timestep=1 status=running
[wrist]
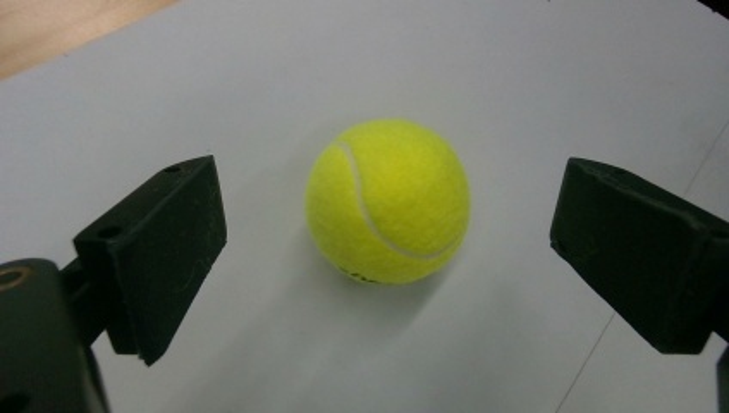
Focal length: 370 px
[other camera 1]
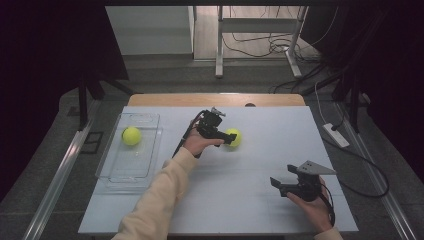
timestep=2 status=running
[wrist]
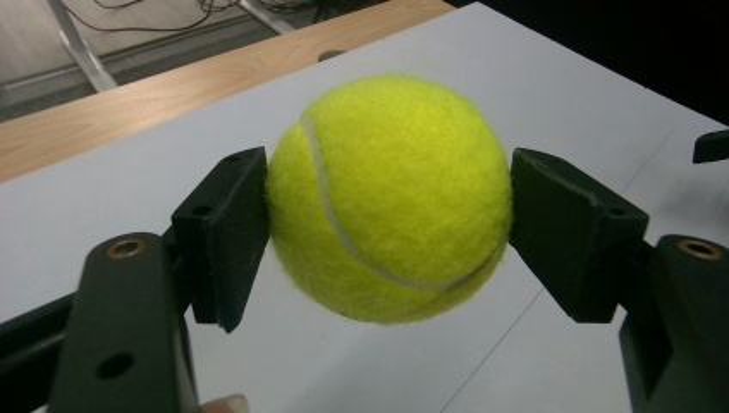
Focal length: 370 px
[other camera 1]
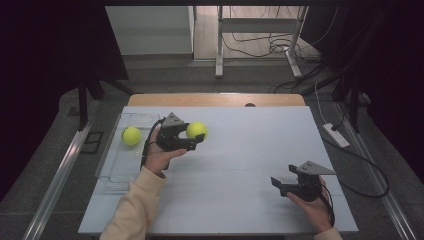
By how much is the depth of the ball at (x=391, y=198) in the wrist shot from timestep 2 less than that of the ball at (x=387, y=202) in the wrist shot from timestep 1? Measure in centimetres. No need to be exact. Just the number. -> 3
